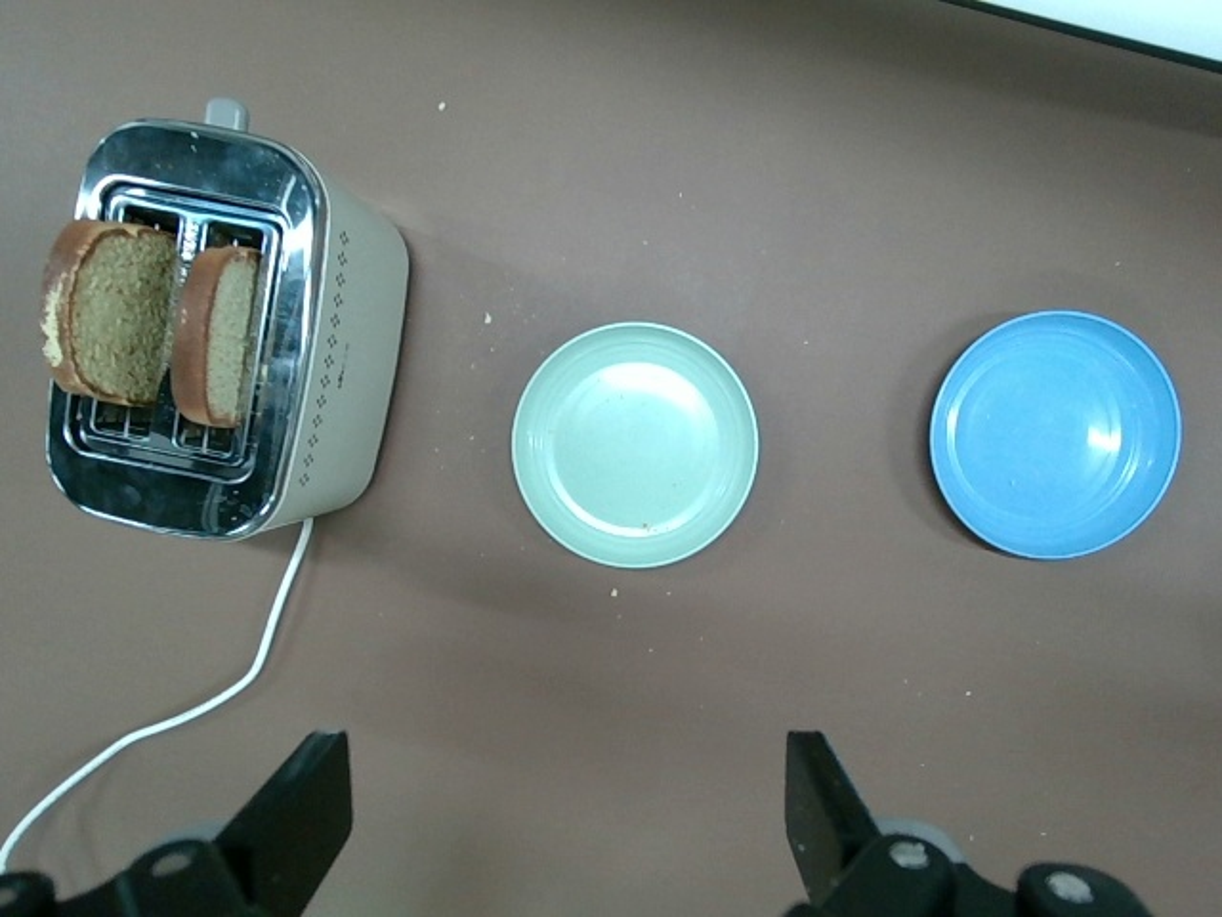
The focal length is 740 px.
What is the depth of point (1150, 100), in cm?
59.4
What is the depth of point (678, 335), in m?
0.59
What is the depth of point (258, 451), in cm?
45.1
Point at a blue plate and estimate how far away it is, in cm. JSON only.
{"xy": [1054, 430], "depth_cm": 60.4}
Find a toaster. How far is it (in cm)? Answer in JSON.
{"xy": [210, 182], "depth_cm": 43.5}
